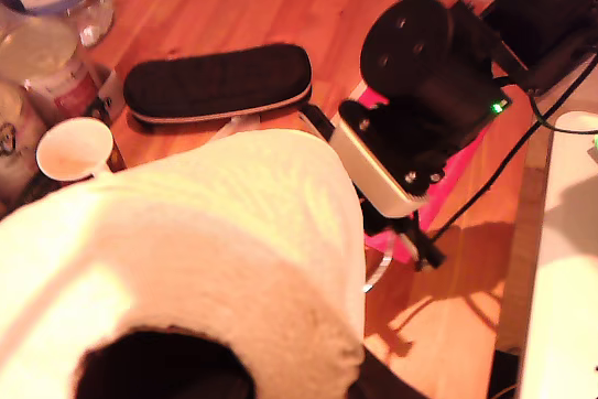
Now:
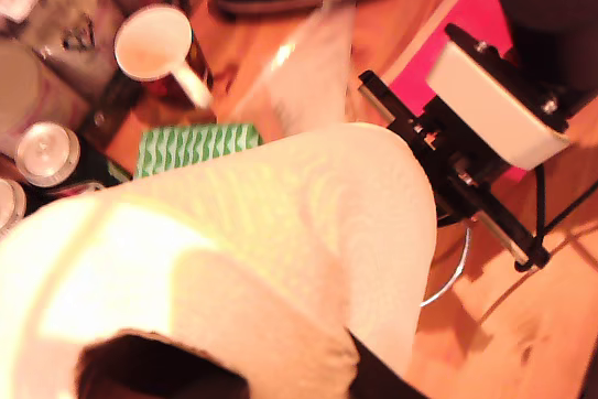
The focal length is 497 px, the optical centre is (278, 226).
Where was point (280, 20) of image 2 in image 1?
[194, 132]
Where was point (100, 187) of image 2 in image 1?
hidden
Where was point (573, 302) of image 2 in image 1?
[462, 367]
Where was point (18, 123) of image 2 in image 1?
out of view
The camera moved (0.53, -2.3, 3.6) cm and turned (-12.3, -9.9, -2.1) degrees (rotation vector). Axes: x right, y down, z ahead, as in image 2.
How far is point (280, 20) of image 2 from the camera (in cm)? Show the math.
Same point in image 1: (194, 132)
Lens distortion: small
Without the rotation = (194, 132) rotated by (12.3, 9.9, 2.1) degrees = (284, 15)
Disparity in y = 15 - 20 = -5 px, too small to triangulate
Depth: about 57.5 cm
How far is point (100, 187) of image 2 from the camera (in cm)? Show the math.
Same point in image 1: hidden, so can't triangulate
Depth: about 49.1 cm
